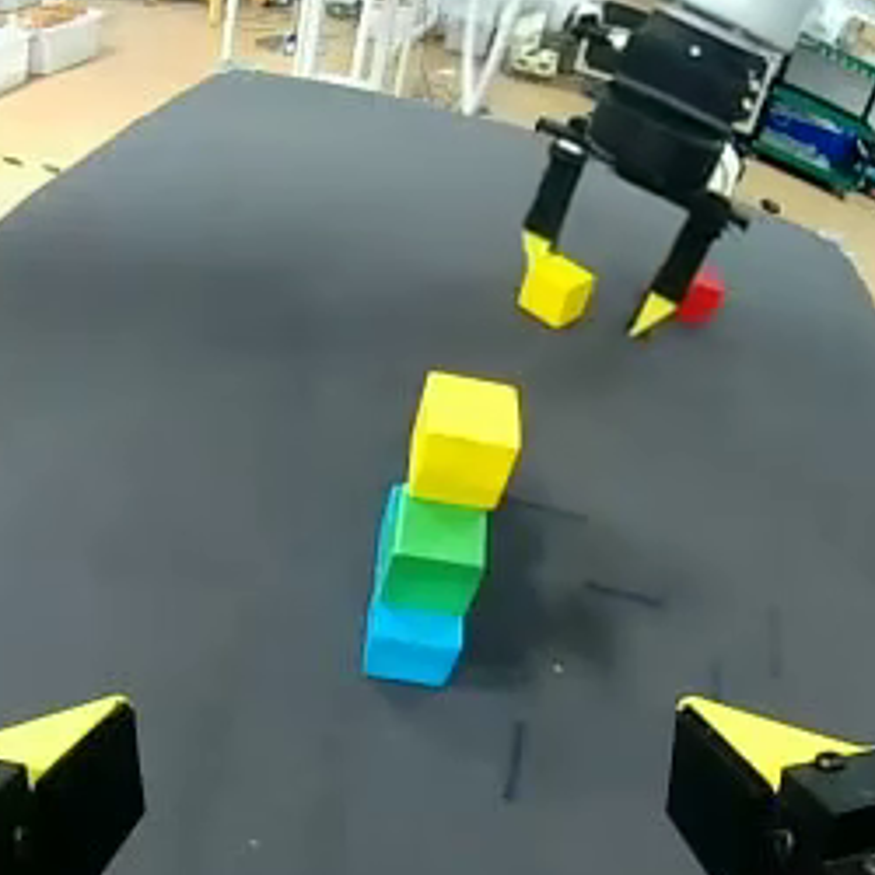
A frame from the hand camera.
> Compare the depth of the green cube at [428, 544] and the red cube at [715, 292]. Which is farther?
The red cube
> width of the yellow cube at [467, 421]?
3.3 cm
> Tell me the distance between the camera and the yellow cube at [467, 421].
23.1 cm
